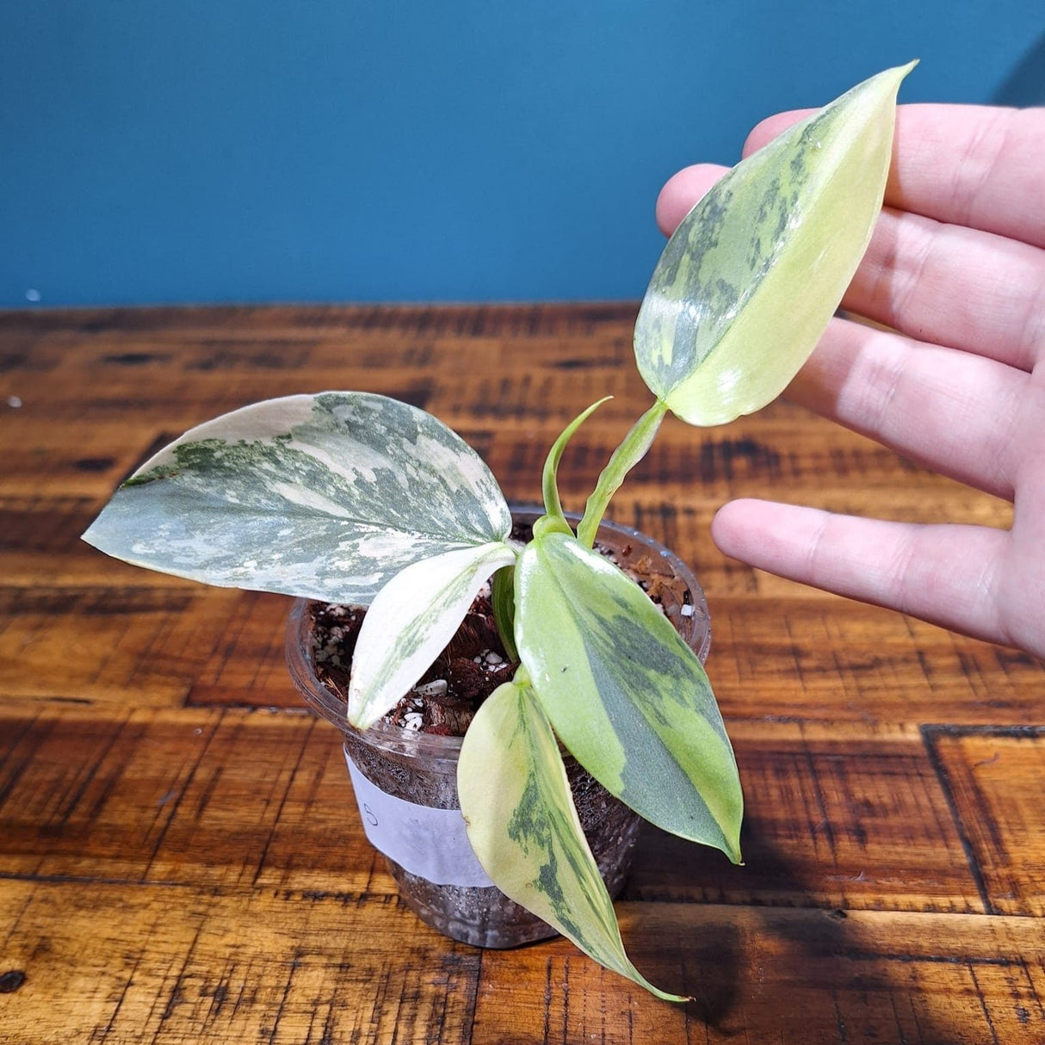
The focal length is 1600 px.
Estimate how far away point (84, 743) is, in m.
0.344
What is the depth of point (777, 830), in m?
0.317
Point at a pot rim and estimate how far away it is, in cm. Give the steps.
Pixel: (453, 743)
Endpoints: (306, 702), (694, 577)
Size in the image = √((694 − 306)² + (702 − 577)²) = 408 px
Physical size ≈ 7.2 cm
Distance from the camera = focal length × physical size / size in the image = 1600 × 7.2 / 408 = 28.2 cm
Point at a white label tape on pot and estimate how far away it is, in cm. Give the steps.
Pixel: (417, 835)
Endpoints: (345, 760), (491, 884)
Size in the image = √((491 − 345)² + (884 − 760)²) = 192 px
Physical size ≈ 3.4 cm
Distance from the camera = focal length × physical size / size in the image = 1600 × 3.4 / 192 = 28.3 cm
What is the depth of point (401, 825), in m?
0.285
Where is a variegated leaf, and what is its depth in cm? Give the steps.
Pixel: (306, 498)
Endpoints: (96, 521), (494, 483)
Size in the image = √((494 − 96)² + (521 − 483)²) = 400 px
Physical size ≈ 6.7 cm
Distance from the camera = focal length × physical size / size in the image = 1600 × 6.7 / 400 = 26.8 cm
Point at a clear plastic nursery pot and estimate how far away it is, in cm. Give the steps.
Pixel: (430, 776)
Endpoints: (390, 870), (688, 566)
Size in the image = √((688 − 390)² + (870 − 566)²) = 426 px
Physical size ≈ 7.7 cm
Distance from the camera = focal length × physical size / size in the image = 1600 × 7.7 / 426 = 28.9 cm
